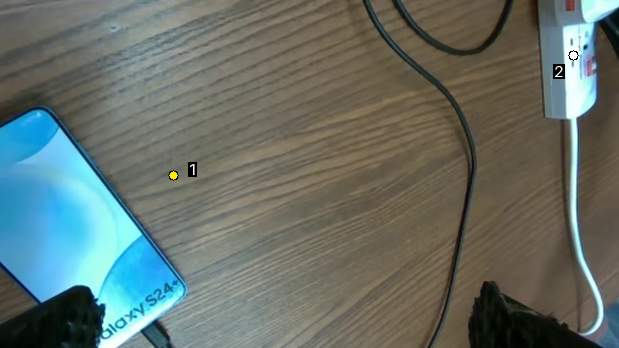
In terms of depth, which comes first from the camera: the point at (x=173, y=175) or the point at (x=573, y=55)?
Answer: The point at (x=173, y=175)
